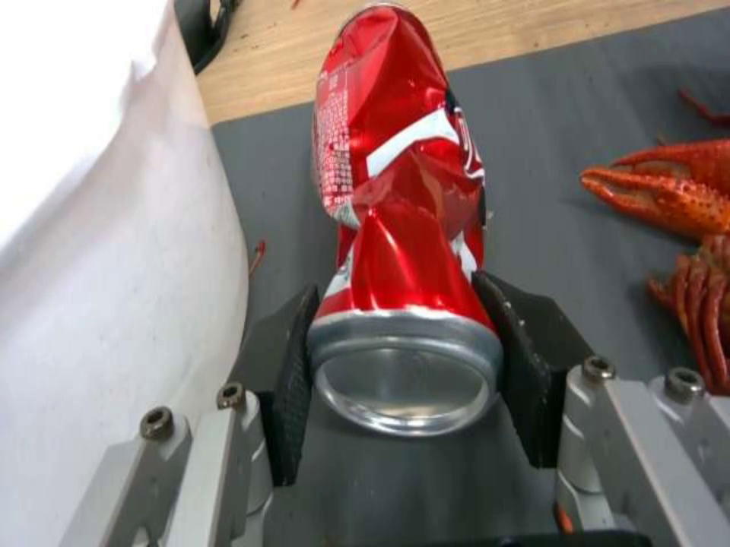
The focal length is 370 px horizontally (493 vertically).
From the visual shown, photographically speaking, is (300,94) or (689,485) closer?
(689,485)

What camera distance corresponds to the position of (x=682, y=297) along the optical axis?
0.393ft

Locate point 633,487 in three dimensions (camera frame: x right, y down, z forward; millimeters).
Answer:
(46, 26, 61)

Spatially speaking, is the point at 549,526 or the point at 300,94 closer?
the point at 549,526

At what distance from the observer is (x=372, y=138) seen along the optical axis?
12.8 cm

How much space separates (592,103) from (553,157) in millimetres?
39

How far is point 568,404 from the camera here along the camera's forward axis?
0.079 meters

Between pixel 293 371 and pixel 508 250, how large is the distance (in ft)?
0.356

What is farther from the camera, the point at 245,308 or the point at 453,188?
the point at 245,308

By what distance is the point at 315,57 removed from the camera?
0.293m

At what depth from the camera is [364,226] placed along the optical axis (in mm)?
105

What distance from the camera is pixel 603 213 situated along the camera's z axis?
6.29 inches

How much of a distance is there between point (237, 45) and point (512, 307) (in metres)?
0.327

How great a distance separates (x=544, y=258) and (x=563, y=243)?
0.011m

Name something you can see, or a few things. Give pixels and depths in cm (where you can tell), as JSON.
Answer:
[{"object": "crushed red soda can", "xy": [396, 190], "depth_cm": 11.3}, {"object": "white bowl", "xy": [99, 266]}]

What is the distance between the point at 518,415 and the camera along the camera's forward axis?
0.095 metres

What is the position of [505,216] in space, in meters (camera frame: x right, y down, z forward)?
(0.066, -0.022, 0.172)

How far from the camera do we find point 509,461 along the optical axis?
4.81 inches
